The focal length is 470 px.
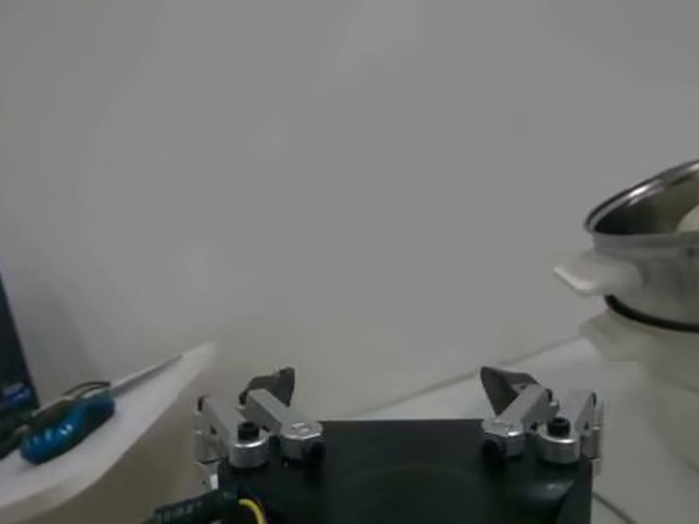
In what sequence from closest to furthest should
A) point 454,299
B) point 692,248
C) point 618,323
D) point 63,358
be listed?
point 692,248 → point 618,323 → point 454,299 → point 63,358

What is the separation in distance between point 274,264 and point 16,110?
45.5cm

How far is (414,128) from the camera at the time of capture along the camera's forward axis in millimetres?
665

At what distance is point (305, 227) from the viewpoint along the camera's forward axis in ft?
2.315

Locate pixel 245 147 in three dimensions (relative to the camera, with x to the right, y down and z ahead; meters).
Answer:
(-0.153, -0.168, 0.695)

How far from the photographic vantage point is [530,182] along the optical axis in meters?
0.662

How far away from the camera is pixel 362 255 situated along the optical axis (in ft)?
2.310

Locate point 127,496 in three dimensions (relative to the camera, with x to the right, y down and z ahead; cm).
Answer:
(-39.1, 41.2, 82.6)

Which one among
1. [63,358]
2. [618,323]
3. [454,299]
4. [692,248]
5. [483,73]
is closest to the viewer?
[692,248]

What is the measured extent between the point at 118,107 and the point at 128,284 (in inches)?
10.58

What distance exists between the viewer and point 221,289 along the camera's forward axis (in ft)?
2.417

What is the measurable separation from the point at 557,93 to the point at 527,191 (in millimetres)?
139

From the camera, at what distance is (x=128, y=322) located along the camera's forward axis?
763mm

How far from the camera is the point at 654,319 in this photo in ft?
1.121

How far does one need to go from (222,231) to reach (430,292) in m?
0.329

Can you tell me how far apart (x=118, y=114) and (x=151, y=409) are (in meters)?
0.462

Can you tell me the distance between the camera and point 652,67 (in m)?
0.619

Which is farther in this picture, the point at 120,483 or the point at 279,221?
the point at 120,483

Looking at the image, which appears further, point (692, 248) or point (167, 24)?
point (167, 24)

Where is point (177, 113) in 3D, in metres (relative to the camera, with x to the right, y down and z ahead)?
(-0.254, -0.219, 0.697)

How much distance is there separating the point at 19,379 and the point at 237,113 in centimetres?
48.7

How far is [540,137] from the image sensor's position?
0.649 metres

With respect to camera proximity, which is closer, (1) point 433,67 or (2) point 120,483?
(1) point 433,67
